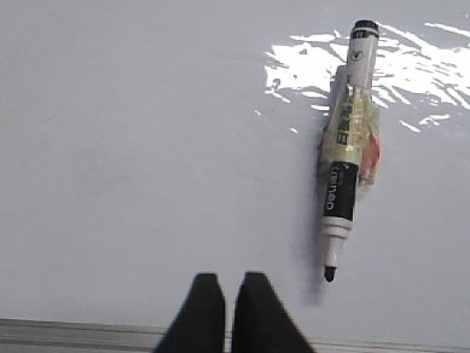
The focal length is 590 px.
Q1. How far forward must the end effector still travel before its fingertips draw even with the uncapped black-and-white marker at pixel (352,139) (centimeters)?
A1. ~17.7 cm

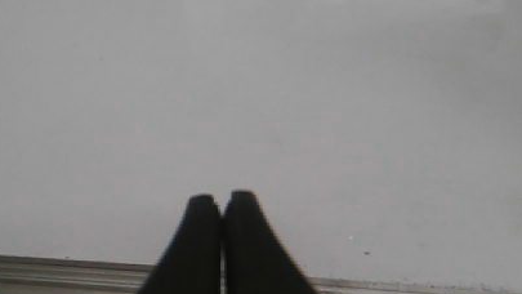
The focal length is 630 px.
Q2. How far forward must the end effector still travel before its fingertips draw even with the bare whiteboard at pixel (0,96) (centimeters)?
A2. ~17.5 cm

